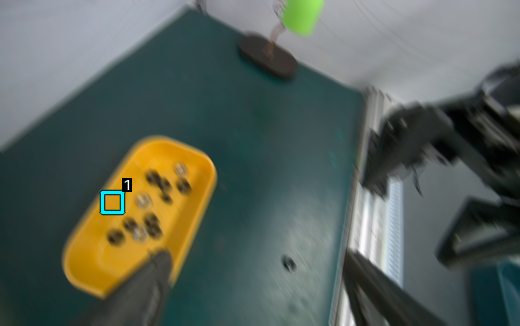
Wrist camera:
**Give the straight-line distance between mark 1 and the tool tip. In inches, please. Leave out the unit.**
13.7

